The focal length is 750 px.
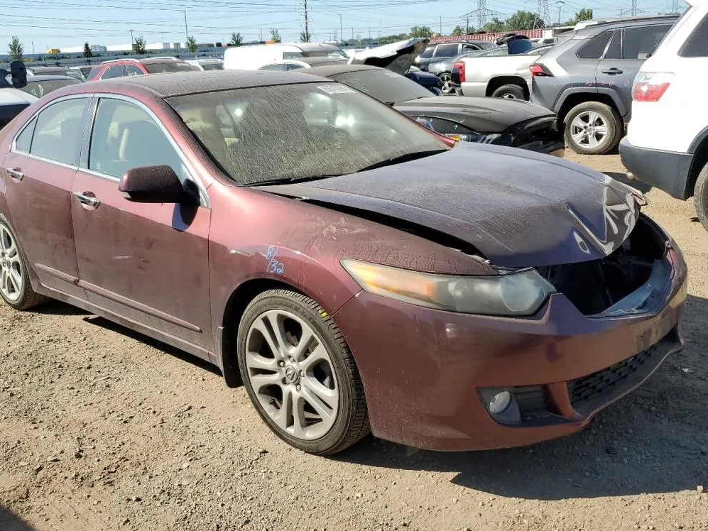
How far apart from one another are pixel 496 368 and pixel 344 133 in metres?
1.85

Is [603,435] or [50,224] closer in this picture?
[603,435]

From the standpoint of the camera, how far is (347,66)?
9040 millimetres

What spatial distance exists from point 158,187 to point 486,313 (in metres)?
1.63

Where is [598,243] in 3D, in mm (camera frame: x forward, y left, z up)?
(3187, -1013, 93)

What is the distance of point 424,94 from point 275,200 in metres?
6.15

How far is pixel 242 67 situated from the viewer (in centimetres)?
2242

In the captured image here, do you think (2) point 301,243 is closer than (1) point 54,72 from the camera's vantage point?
Yes

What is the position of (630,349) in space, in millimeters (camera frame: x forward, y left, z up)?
(3017, -1082, -329)

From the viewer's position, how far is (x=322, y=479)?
3.13m

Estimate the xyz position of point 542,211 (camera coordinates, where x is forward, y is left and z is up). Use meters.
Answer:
(3.21, -0.79, 0.23)

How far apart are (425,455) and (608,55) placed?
8636 millimetres

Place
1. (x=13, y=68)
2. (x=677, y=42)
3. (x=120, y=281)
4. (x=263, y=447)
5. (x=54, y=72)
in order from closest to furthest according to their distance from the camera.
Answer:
1. (x=263, y=447)
2. (x=120, y=281)
3. (x=677, y=42)
4. (x=13, y=68)
5. (x=54, y=72)

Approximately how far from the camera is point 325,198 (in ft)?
10.6

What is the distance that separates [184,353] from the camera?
440 cm

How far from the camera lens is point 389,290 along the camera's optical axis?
282 centimetres

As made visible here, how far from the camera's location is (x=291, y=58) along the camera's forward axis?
1958 cm

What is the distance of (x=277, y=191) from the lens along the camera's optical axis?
134 inches

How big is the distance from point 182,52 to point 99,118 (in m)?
51.7

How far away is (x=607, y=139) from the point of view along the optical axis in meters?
10.3

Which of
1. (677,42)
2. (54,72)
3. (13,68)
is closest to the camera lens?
(677,42)

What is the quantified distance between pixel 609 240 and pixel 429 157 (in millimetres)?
1159
